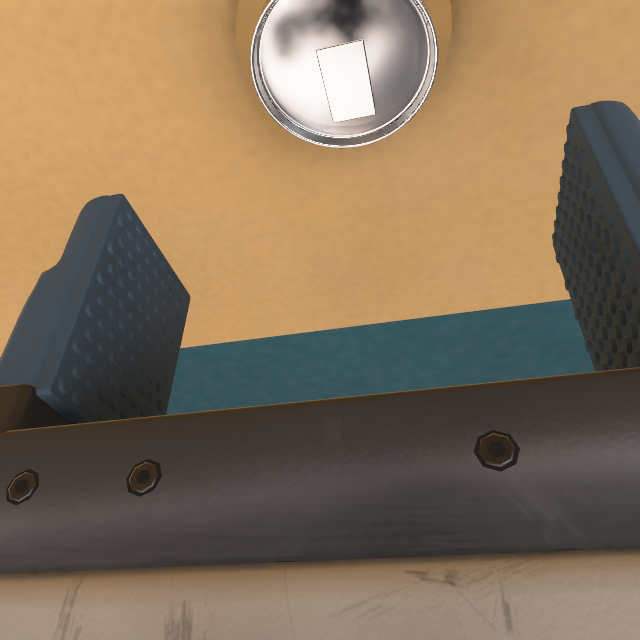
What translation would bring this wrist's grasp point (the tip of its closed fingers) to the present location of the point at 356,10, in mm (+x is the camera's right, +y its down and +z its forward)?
(4, -61, 21)

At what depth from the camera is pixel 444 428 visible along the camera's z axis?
6.4 cm

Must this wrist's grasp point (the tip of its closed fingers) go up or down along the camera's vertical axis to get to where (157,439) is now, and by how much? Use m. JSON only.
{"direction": "down", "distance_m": 0.040}

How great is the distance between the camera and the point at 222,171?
225 mm

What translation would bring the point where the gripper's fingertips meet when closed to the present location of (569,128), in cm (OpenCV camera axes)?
(4.2, -1.3, -2.4)

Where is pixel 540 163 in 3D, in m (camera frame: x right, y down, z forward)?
(0.088, -0.063, 0.219)

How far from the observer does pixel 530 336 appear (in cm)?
156.3

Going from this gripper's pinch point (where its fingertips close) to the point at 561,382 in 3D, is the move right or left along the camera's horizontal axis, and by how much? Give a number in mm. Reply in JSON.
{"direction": "right", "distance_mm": 22}

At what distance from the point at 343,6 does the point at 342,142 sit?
42mm

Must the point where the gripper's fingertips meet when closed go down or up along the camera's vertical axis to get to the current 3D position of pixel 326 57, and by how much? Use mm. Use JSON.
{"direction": "up", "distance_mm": 52}

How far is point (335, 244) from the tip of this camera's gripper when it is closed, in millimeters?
129

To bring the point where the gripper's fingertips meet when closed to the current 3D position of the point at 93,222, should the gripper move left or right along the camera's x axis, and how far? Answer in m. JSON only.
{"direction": "left", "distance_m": 0.055}

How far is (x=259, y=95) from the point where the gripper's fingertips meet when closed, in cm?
6.3

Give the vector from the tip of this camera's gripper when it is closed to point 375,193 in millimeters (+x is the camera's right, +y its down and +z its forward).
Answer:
(17, -30, 104)

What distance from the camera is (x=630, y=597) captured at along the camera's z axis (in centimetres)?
4.9

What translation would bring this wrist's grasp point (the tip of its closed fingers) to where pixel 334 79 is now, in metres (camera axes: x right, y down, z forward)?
(-0.002, -0.048, 0.035)

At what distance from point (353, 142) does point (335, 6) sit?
1.65 inches

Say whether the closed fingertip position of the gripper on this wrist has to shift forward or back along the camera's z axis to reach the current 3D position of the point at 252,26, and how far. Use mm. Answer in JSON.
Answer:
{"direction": "forward", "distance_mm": 27}

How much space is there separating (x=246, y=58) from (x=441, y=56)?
59 mm

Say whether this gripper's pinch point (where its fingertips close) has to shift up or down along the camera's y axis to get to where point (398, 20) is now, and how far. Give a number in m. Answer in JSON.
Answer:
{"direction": "up", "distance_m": 0.059}
